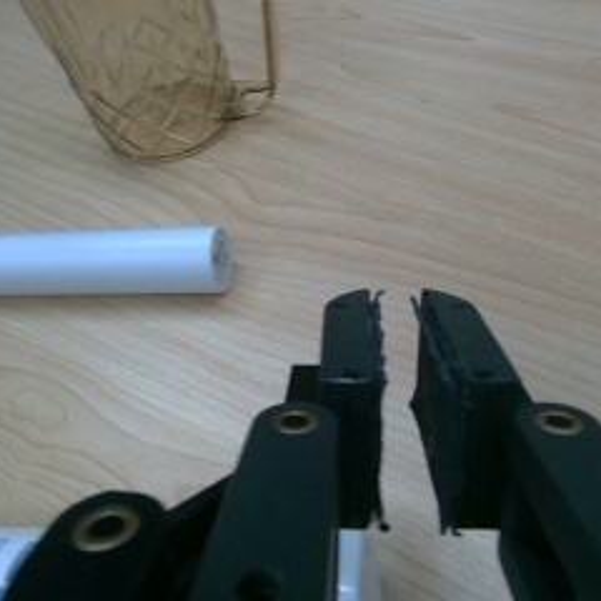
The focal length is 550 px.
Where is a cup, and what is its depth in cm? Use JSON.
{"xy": [138, 48], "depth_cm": 22.7}
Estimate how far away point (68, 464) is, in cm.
17.9
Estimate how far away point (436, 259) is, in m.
0.216
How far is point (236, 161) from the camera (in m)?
0.262
